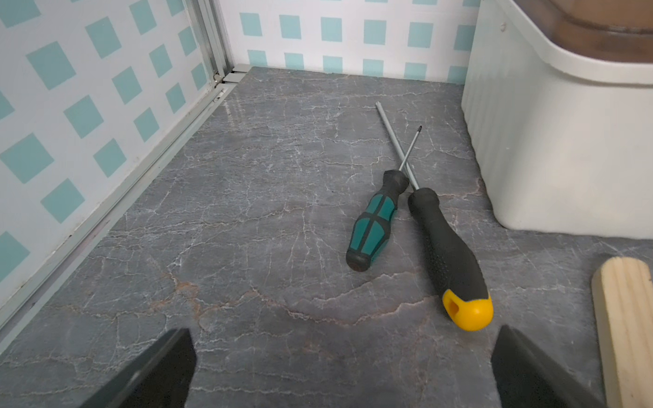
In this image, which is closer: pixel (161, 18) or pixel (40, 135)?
pixel (40, 135)

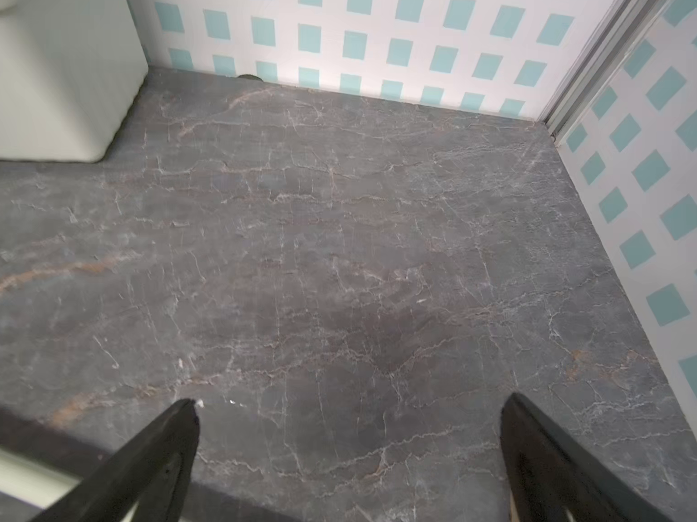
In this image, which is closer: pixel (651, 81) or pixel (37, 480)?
pixel (37, 480)

